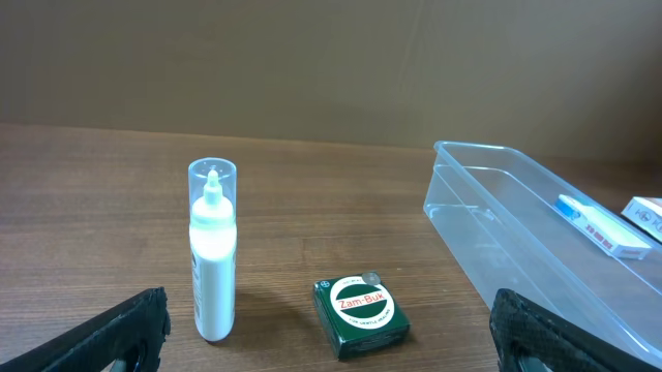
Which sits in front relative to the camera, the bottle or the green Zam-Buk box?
the bottle

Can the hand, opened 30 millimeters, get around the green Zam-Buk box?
no

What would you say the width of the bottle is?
27 millimeters

